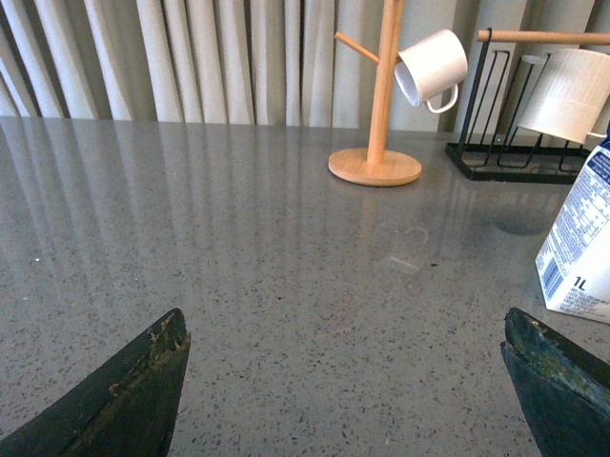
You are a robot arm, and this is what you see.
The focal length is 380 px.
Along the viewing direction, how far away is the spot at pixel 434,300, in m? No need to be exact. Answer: roughly 0.29 m
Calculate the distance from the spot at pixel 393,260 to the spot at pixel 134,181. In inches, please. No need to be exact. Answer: roughly 13 in
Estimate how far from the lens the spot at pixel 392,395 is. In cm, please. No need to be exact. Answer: roughly 21 cm
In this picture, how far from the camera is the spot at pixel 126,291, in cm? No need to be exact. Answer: roughly 28 cm
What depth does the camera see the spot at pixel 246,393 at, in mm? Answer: roughly 209 mm
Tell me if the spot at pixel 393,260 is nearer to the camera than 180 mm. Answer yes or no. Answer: no
